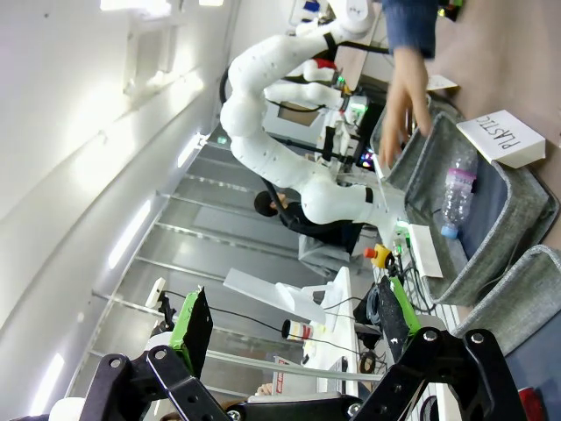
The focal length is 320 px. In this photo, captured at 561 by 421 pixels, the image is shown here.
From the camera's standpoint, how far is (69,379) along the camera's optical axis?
2228mm

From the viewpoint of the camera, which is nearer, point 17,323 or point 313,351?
point 313,351

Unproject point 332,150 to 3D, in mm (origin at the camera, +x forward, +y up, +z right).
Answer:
(1821, 407, 339)

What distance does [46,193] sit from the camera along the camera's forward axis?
1.947 metres

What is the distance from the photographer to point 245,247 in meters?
3.710

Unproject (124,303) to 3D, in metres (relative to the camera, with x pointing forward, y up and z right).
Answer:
(2.835, -0.824, -1.472)

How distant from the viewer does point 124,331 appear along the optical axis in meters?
2.674

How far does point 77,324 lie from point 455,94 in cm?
316.9

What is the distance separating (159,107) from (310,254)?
253.8 cm

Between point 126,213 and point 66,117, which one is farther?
point 126,213

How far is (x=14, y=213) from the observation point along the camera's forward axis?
164.3cm

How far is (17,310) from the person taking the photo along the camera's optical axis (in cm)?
172.9

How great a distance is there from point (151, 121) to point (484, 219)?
3.574 metres

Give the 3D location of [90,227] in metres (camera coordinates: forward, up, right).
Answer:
(2.631, -0.071, -1.706)

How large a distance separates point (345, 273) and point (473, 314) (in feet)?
2.735

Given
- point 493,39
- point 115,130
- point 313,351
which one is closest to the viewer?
point 493,39

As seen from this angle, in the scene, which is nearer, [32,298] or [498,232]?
[498,232]

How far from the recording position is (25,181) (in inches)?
67.26

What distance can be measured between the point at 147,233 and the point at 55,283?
138.9 cm

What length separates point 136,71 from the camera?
275.6 cm

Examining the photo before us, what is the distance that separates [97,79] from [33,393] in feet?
8.831

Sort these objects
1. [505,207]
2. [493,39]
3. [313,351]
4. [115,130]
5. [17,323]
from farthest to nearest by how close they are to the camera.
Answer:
[115,130] > [17,323] > [313,351] > [493,39] > [505,207]

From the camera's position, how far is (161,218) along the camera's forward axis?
3.767m
